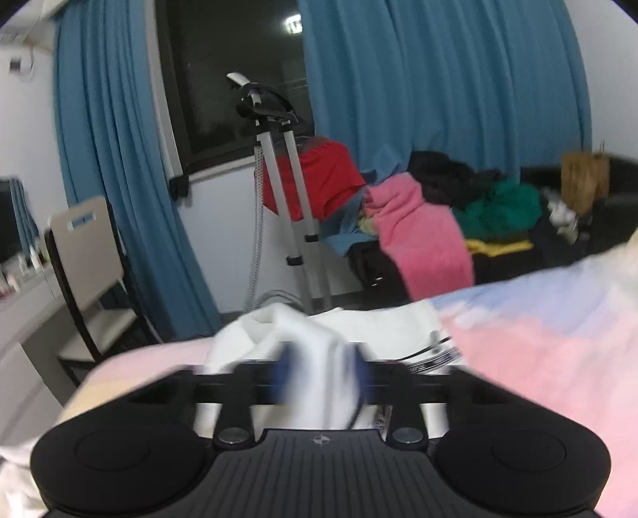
Can you tell how far the surface at (434, 175) is from the camera? Use a full sentence. From the lens, the surface at (434, 175) is about 1.103 meters away.
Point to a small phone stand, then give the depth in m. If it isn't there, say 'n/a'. n/a
Depth to the beige chair, please. Use a full sentence. If it isn't there, say 'n/a'. Looking through the camera, the beige chair is about 0.871 meters away.
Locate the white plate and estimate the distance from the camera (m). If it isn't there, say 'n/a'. n/a
Locate a grey garment-steamer stand and estimate the distance from the camera (m). If it isn't there, say 'n/a'. (277, 183), 0.841 meters
